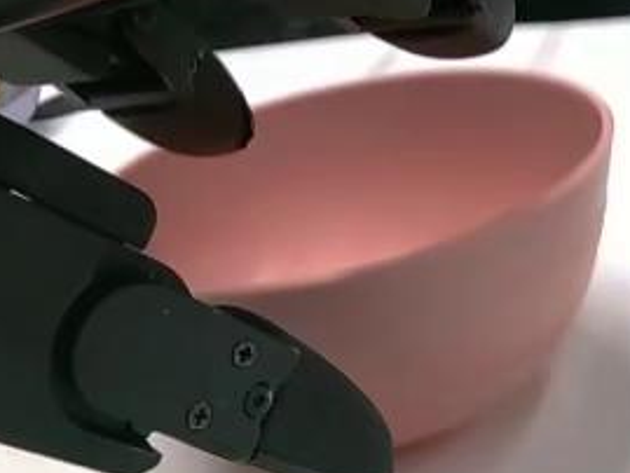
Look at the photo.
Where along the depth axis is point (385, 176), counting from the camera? 26.1 cm.
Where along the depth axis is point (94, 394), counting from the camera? 9.7 cm.
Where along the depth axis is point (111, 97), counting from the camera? 14.6 cm.
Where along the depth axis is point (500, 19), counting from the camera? 15.3 cm.
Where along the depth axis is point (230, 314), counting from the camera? 10.9 cm.
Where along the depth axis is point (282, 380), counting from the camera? 11.5 cm.
